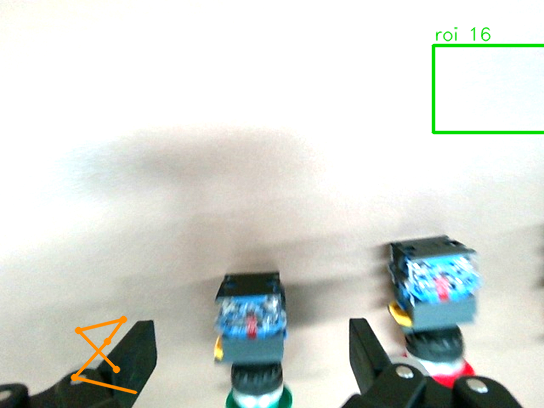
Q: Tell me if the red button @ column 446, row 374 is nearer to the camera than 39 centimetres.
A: Yes
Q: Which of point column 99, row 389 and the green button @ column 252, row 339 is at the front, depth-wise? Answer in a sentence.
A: Point column 99, row 389 is closer to the camera.
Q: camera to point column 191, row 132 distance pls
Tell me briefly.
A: Somewhere near 17 centimetres.
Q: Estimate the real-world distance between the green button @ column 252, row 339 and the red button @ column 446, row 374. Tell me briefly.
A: 10 centimetres
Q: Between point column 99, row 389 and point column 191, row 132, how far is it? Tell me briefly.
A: Looks like 12 centimetres.
